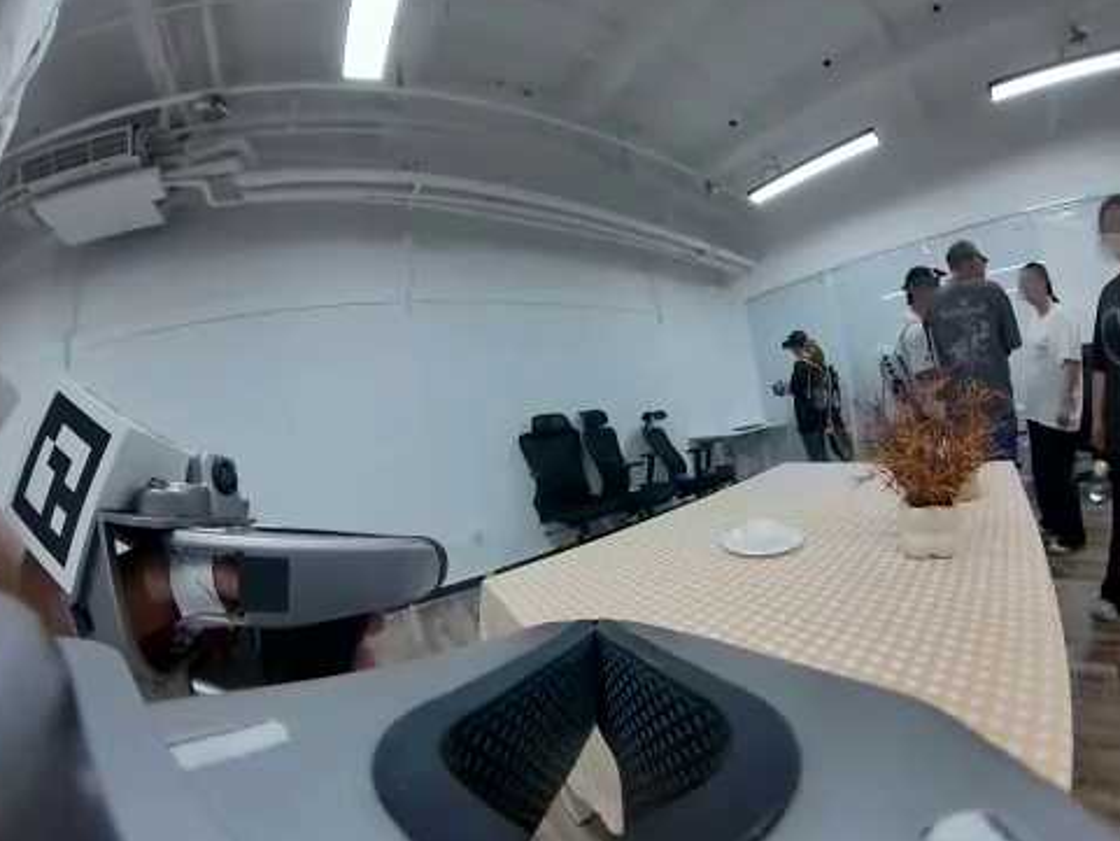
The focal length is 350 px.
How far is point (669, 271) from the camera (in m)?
3.719
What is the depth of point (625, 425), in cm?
317.9
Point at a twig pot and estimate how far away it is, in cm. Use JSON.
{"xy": [927, 457], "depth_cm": 36.2}
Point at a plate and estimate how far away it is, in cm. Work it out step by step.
Position in the image: (764, 536)
Edges: (722, 538), (802, 538)
Span in the image = 802 - 722 = 80 px
Physical span: about 15.2 cm
Depth = focal length * physical span / span in the image = 350 * 15.2 / 80 = 66.5 cm
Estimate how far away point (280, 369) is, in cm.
177.4
